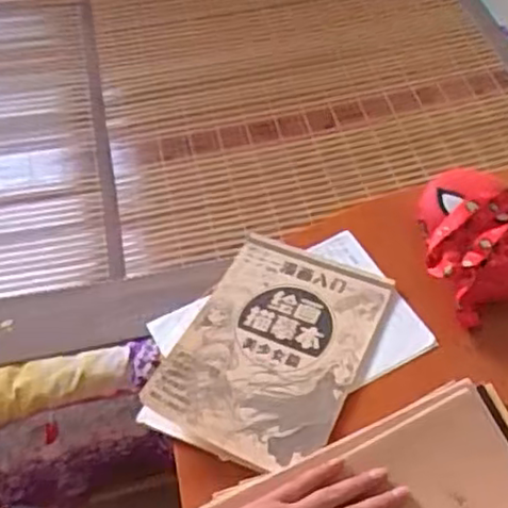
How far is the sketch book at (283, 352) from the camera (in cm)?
75.9
